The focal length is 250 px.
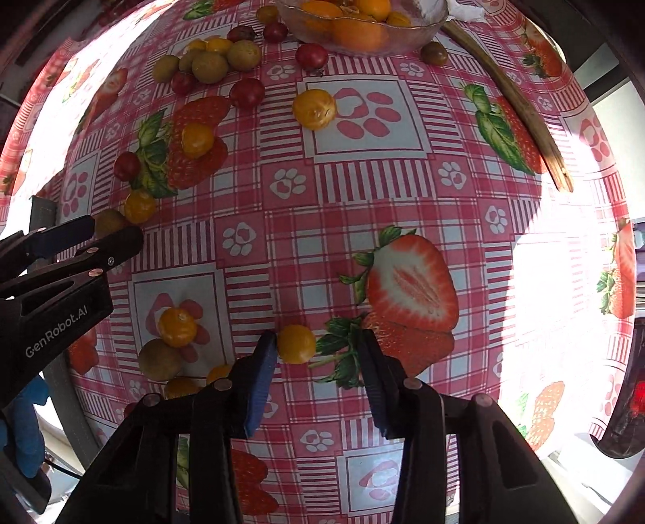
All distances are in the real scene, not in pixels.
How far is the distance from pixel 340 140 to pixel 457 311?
0.12 metres

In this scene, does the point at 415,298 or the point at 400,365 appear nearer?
the point at 400,365

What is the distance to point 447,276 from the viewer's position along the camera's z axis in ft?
0.41

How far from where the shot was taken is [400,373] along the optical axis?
0.08 m

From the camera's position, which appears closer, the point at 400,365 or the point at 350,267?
the point at 400,365

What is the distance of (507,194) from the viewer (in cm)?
12.3

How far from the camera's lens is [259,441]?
0.13 meters

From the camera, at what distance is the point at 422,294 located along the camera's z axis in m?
0.12

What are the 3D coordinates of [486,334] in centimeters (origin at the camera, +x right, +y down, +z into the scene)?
(10.4, 3.6, 12.3)

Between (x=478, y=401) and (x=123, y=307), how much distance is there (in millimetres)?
200

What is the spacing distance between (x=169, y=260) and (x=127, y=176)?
2.77 inches

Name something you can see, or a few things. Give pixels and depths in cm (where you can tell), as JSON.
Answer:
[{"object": "long wooden stick", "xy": [521, 104]}, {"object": "orange tomato", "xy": [177, 327], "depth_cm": 11.4}, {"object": "yellow tomato", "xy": [296, 344], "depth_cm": 11.2}, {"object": "kiwi", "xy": [160, 359], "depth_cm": 11.0}]

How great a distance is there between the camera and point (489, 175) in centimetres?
12.4

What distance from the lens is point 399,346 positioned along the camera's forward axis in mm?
125

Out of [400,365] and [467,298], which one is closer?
[400,365]

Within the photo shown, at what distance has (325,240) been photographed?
0.13 m

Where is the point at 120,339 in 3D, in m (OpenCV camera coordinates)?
(-0.139, 0.045, 0.131)

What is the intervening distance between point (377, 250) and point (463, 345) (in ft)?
0.25
